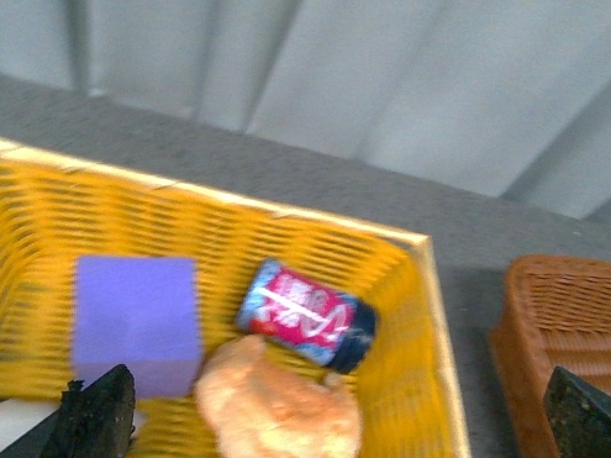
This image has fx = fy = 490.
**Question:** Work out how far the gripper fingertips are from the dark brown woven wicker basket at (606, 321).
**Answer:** 40.7 centimeters from the fingertips.

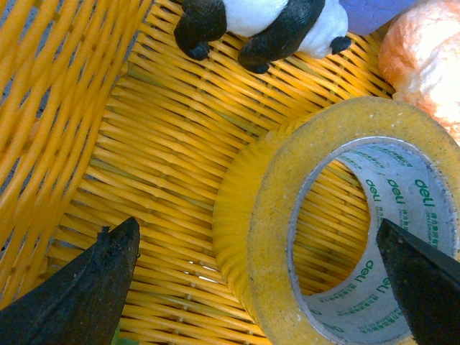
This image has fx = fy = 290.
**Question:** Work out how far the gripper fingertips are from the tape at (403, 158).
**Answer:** 7.0 centimeters from the fingertips.

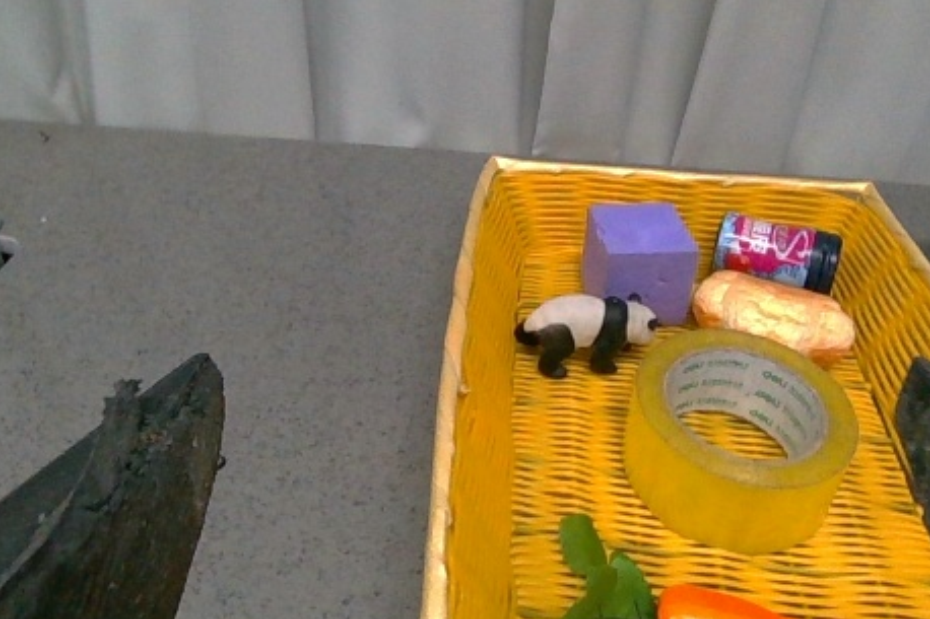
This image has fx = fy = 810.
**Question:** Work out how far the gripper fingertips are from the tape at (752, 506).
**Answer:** 31.2 centimeters from the fingertips.

